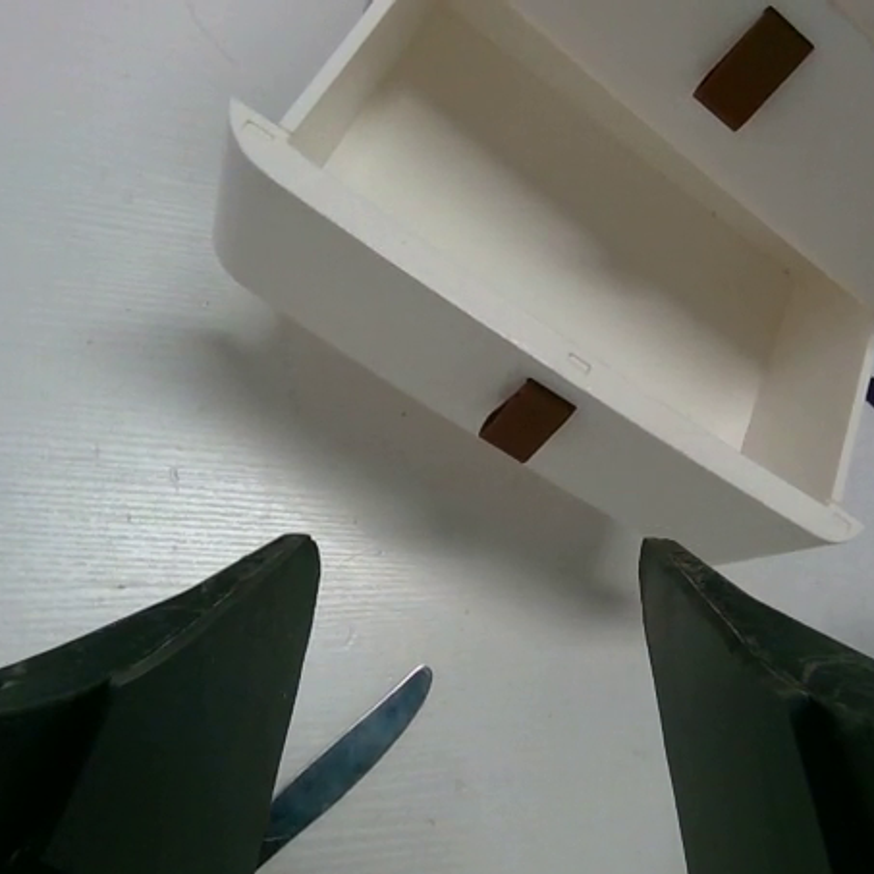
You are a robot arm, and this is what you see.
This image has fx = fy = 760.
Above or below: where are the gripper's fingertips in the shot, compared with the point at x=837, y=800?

above

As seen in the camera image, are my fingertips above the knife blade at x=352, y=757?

yes

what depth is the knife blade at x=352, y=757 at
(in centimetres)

33.2 centimeters

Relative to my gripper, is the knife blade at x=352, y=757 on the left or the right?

left

